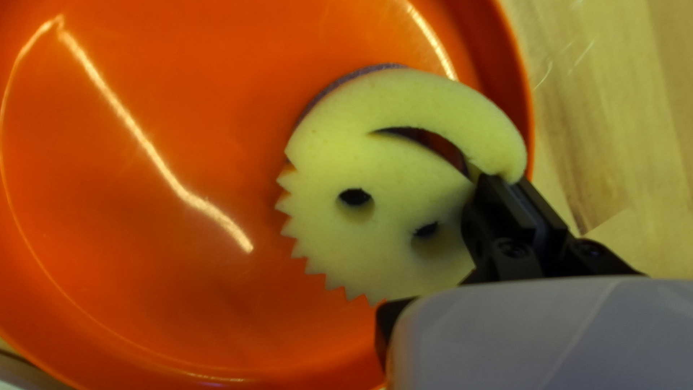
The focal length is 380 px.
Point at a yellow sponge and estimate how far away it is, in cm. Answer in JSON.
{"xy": [390, 173], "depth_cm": 14.6}
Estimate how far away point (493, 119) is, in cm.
13.3
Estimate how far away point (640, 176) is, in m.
0.224
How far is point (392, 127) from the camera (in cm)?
14.5
